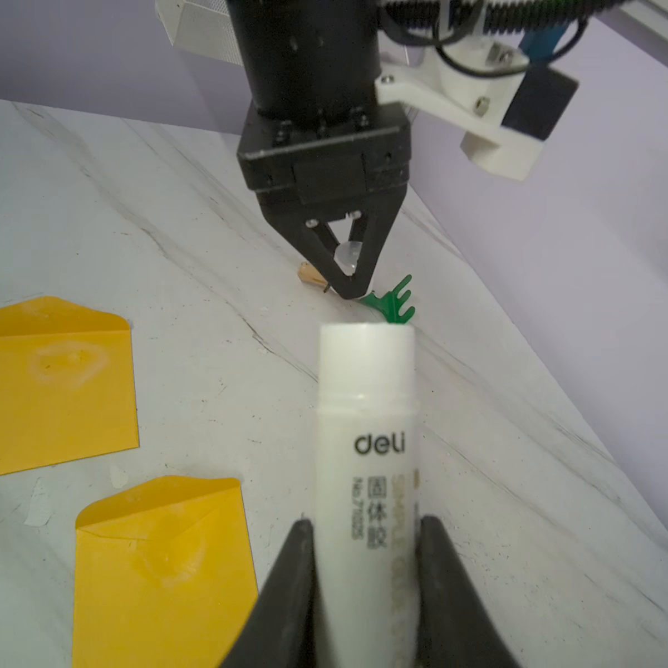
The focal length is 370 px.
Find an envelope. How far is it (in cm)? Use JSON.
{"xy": [167, 590], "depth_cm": 25.9}
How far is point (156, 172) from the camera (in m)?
0.498
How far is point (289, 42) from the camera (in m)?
0.132
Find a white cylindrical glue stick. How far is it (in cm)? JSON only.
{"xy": [367, 404], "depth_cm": 7.8}
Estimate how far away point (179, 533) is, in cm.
28.0
